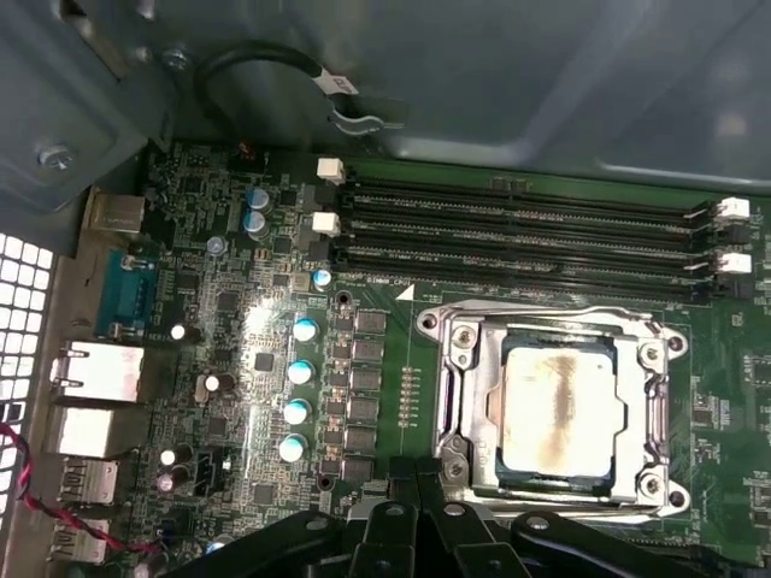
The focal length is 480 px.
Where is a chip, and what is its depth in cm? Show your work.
Position in the image: (370, 322)
Endpoints: (355, 322), (386, 322)
Apparent span = 386 - 355 = 31 px
True span ~ 1.1 cm
Depth = focal length * true span / apparent span = 480 * 1.1 / 31 = 17.0 cm
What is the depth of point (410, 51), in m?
0.131
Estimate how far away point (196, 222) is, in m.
0.181
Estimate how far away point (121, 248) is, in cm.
17.0
